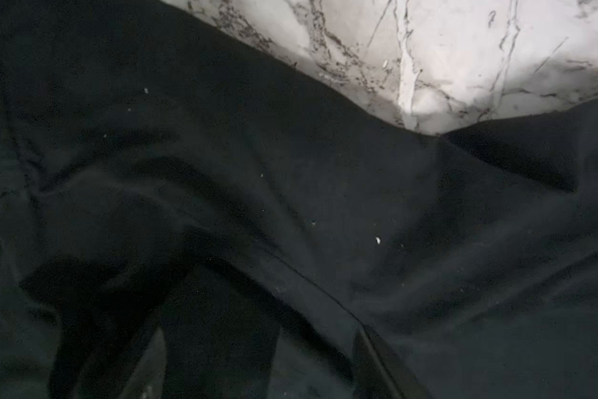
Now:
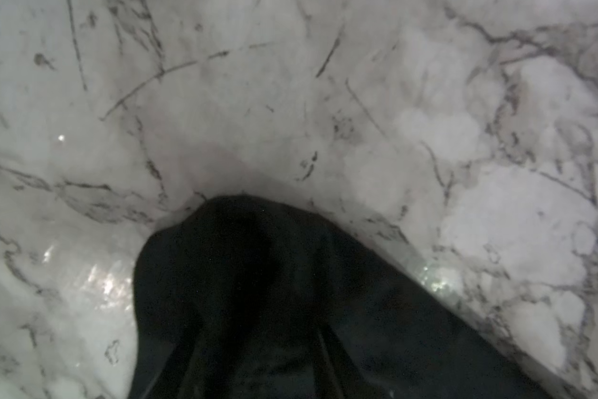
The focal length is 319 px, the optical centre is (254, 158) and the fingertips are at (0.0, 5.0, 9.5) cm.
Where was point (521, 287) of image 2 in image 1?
out of view
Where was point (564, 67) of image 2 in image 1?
out of view
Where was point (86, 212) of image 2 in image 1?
out of view
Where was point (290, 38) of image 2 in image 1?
out of view
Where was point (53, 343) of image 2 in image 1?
out of view
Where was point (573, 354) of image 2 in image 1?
[314, 31]
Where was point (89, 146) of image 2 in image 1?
out of view
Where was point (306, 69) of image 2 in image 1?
out of view
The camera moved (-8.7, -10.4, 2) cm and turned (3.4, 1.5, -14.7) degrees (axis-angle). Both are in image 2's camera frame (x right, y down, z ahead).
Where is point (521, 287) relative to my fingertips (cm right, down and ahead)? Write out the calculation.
In image 1: out of view, so can't triangulate
Depth ≈ 11.3 cm
Right of the camera ≈ 9.5 cm
Down from the camera ≈ 4.3 cm
From the fingertips = (right, down, depth) − fingertips = (9.5, 4.3, 11.3) − (0.0, 5.0, 9.5) = (9.5, -0.7, 1.8) cm
Would closing now pinch that exact spot? no
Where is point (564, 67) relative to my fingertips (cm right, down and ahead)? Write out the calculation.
In image 1: out of view, so can't triangulate
Depth ≈ 9.7 cm
Right of the camera ≈ 9.4 cm
Down from the camera ≈ -2.6 cm
From the fingertips = (right, down, depth) − fingertips = (9.4, -2.6, 9.7) − (0.0, 5.0, 9.5) = (9.4, -7.6, 0.2) cm
Would closing now pinch that exact spot? no
